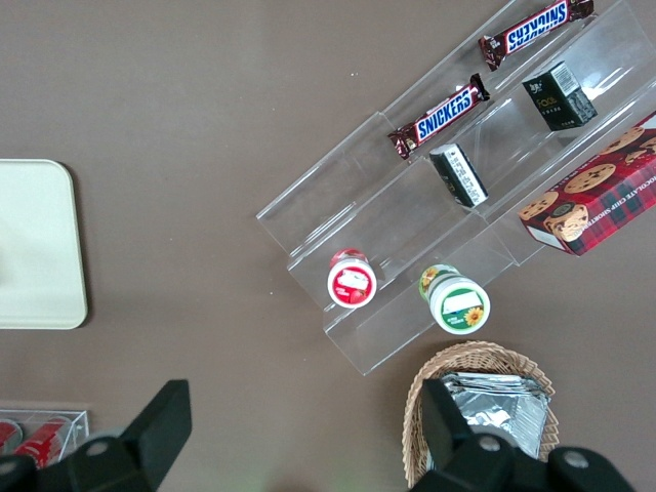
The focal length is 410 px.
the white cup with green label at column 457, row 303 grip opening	0.047 metres
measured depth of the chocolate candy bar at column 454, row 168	0.429 metres
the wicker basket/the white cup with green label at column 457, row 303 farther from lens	The wicker basket
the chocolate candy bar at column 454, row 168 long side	0.073 metres
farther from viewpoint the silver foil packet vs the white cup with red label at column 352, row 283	The silver foil packet
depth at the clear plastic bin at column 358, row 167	0.581 metres
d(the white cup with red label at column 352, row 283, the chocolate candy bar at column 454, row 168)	0.164 metres
